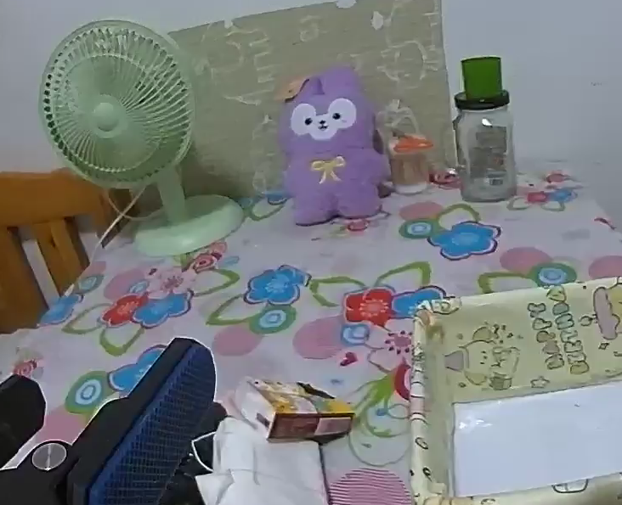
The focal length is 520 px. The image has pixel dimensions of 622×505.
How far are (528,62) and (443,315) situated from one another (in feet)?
1.799

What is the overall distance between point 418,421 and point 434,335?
87mm

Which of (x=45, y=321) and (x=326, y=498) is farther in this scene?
(x=45, y=321)

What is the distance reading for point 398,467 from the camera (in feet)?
1.074

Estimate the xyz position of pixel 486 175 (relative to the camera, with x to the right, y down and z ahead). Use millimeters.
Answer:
(223, -98, 637)

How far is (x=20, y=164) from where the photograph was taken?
34.79 inches

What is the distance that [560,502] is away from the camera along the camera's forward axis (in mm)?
175

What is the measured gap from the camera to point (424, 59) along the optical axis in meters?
0.716

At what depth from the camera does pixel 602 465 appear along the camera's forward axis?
0.269 meters

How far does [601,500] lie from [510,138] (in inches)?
20.83

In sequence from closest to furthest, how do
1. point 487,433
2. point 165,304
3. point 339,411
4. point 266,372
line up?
1. point 487,433
2. point 339,411
3. point 266,372
4. point 165,304

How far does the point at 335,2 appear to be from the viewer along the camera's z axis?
0.696m

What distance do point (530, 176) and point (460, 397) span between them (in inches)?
18.38

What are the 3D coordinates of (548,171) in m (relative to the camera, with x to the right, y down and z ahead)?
(0.346, -0.116, 0.705)

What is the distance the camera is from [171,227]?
2.409ft

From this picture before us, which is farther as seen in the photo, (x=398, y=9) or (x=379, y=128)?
(x=379, y=128)

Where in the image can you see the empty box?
(602, 429)

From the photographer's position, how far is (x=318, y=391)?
385mm
